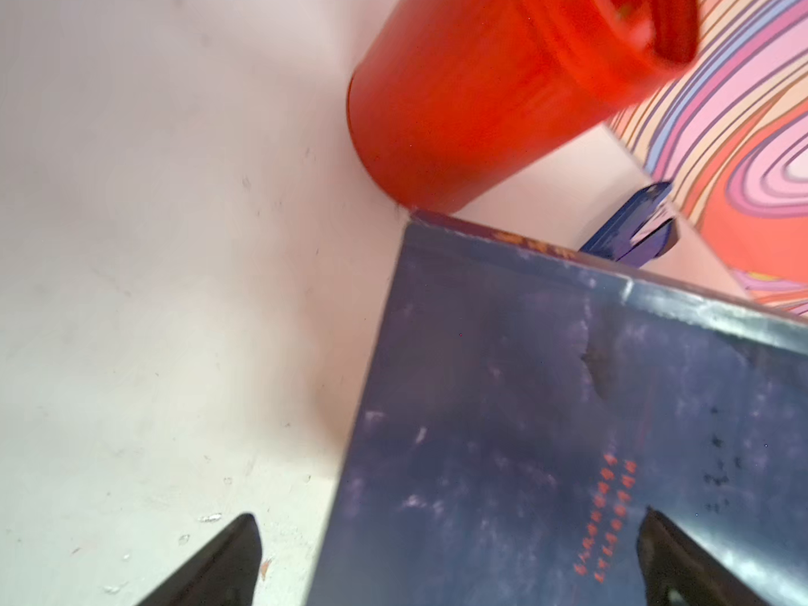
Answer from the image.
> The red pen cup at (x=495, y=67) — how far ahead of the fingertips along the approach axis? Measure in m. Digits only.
0.112
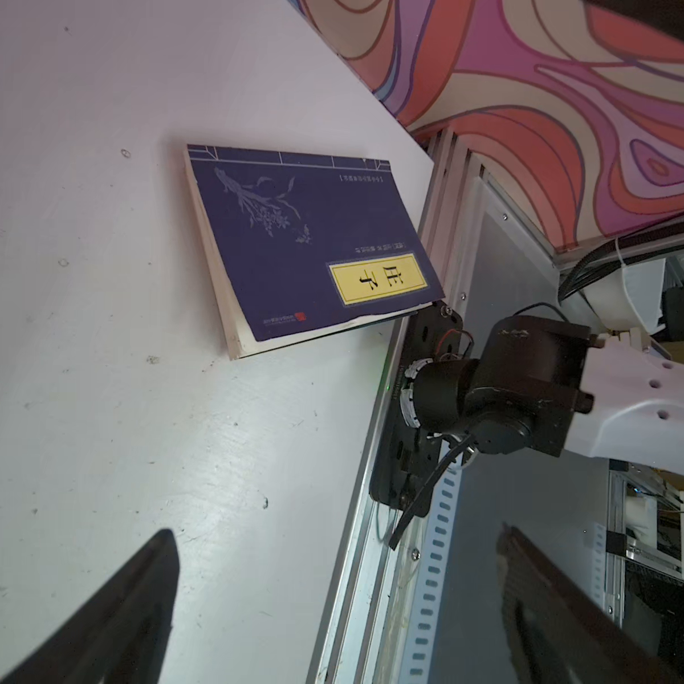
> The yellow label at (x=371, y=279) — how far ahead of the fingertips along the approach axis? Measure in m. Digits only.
0.219
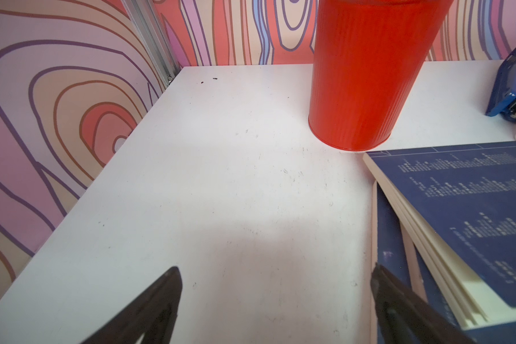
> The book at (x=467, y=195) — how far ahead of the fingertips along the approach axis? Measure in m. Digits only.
0.058
